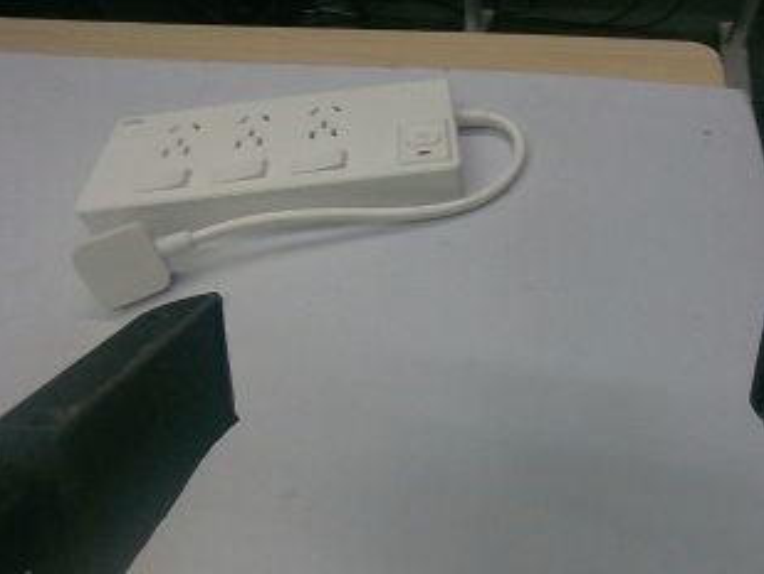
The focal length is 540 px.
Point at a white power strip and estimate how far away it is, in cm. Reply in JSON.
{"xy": [354, 147], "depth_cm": 30.0}
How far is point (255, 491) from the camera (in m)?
0.210
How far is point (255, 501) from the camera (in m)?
0.208
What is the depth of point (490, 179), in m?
0.310
